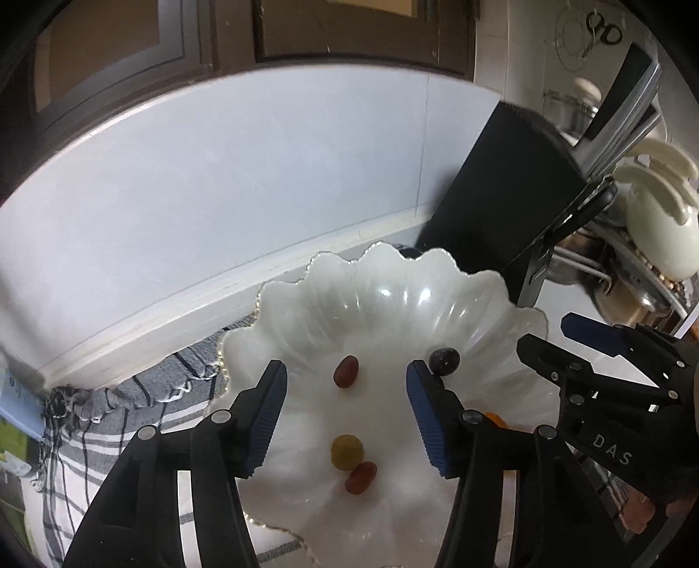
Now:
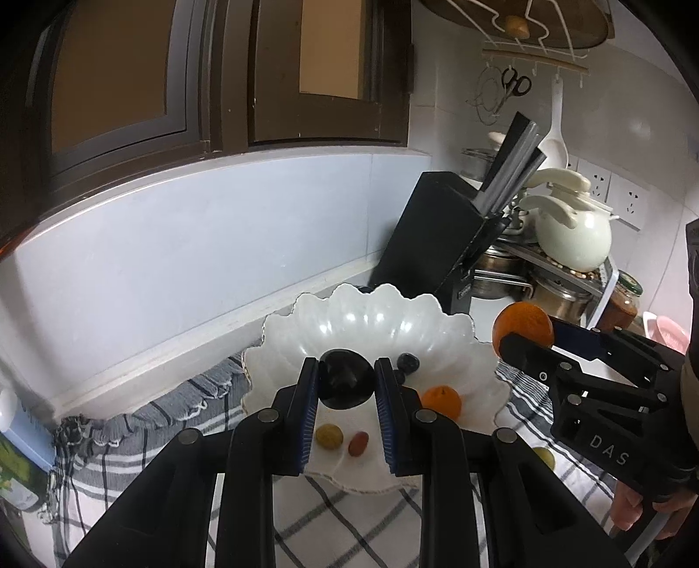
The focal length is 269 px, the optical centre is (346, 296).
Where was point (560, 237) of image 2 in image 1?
[655, 229]
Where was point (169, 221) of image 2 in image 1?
[135, 164]
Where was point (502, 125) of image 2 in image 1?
[592, 72]
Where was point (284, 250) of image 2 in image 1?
[300, 193]
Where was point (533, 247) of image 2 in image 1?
[620, 231]
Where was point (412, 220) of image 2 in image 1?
[482, 166]
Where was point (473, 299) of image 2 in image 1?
[544, 284]
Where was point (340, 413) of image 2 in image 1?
[348, 426]
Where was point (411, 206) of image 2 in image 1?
[482, 146]
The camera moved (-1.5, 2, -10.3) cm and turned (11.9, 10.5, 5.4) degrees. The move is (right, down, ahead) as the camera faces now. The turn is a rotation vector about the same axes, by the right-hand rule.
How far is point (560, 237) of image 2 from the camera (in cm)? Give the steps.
Same point in image 1: (655, 229)
Lens distortion: too large to triangulate
Depth by eye: about 32.1 cm
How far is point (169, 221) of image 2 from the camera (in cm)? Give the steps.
Same point in image 1: (135, 164)
Lens distortion: too large to triangulate
Depth by eye: about 23.1 cm
